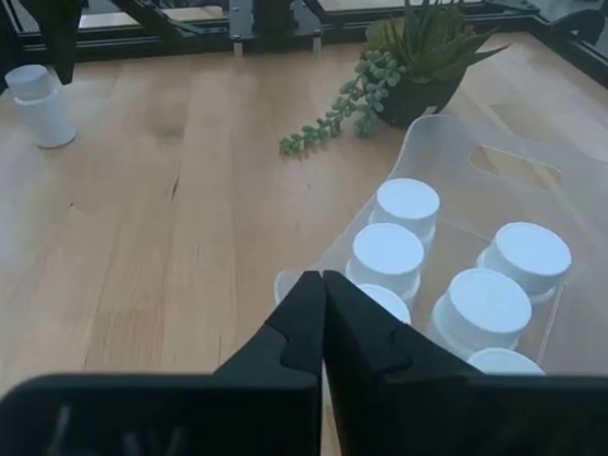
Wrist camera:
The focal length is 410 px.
I'd like to know which is nearer the camera: the point at column 283, row 126 or the basket at column 588, row 253. Use a full sentence.
Answer: From the camera's viewpoint, the closer of the point at column 283, row 126 and the basket at column 588, row 253 is the basket at column 588, row 253.
depth from camera for the point at column 233, row 270
Answer in mm. Use a full sentence.
Answer: The distance between the lens and the point at column 233, row 270 is 296 millimetres.
Ranking the point at column 250, row 141 and the point at column 576, row 437 by distance from the camera, which comes out farther? Use a full sentence.
Answer: Of the point at column 250, row 141 and the point at column 576, row 437, the one with the larger depth is the point at column 250, row 141.
does the point at column 189, row 88 sit closer to the lens than the point at column 219, row 212 does
True or false?
Answer: false
depth from camera for the point at column 449, row 236
Answer in mm. Use a full sentence.
Answer: As far as I can tell, the point at column 449, row 236 is 322 millimetres from the camera.
